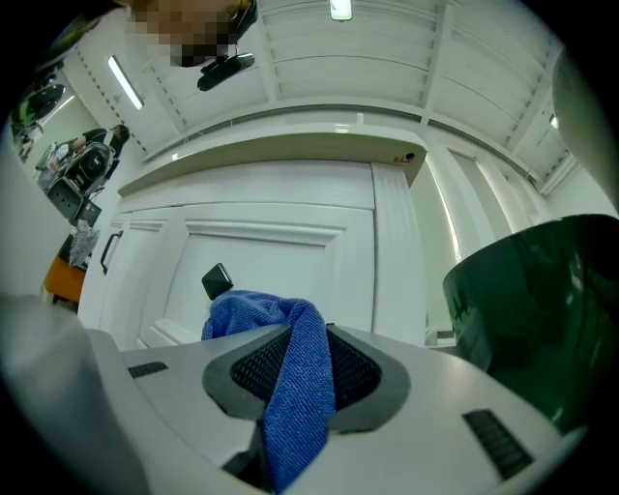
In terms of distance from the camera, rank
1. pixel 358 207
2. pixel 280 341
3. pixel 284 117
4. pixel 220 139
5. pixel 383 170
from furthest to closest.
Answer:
pixel 284 117 > pixel 220 139 > pixel 383 170 > pixel 358 207 > pixel 280 341

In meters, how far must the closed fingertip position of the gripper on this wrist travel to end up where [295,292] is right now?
0.029

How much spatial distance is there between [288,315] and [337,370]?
0.053 meters

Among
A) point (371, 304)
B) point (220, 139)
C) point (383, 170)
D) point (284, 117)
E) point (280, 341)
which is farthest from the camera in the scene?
point (284, 117)

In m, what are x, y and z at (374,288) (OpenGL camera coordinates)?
(0.059, -0.034, -0.122)

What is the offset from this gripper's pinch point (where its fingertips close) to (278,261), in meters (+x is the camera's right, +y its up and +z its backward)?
(-0.025, 0.042, -0.038)

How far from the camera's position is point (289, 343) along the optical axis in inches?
3.72

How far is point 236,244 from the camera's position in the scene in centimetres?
15.8

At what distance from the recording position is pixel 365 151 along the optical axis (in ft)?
0.581

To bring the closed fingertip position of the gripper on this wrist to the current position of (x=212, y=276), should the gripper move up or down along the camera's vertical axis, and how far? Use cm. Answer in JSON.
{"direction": "up", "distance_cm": 2.8}

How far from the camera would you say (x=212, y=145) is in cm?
20.5

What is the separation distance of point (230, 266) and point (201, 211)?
11.1 cm

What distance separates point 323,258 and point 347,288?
0.119 ft

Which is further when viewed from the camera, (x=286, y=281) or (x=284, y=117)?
(x=284, y=117)

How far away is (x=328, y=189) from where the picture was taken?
0.567 ft

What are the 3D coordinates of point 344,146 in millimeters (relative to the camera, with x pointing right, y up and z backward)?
(50, 148, -178)

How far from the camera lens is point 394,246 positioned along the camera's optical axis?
0.134m

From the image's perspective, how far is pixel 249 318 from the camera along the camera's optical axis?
0.105 meters

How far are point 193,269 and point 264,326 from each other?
126 millimetres

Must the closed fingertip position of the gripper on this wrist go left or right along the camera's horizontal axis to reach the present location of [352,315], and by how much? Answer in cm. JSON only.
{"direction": "right", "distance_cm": 4.4}

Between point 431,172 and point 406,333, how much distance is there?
5.458ft

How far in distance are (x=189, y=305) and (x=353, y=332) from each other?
6.89 inches

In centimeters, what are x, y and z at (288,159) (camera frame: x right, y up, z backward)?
(-3.3, 14.7, -20.9)

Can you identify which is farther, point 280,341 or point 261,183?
point 261,183

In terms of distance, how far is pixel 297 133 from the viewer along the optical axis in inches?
6.83

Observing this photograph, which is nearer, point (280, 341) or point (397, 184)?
point (280, 341)

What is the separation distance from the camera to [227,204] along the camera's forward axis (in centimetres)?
18.0
